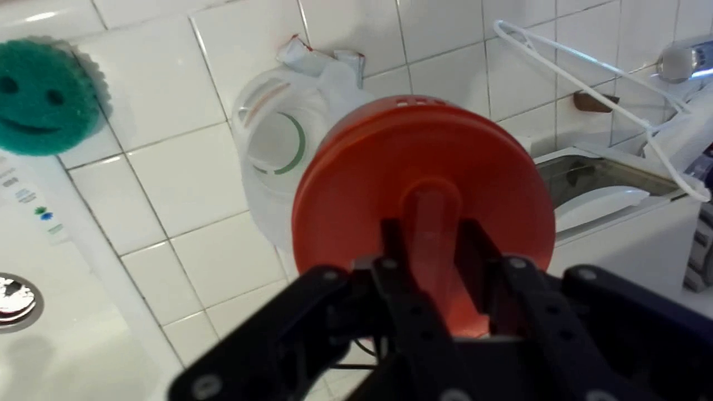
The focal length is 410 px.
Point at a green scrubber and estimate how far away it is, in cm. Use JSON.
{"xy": [44, 97], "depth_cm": 35.7}
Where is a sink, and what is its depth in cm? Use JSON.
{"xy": [84, 312], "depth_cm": 67.8}
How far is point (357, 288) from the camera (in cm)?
12.4
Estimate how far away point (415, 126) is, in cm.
16.1
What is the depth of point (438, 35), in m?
0.496
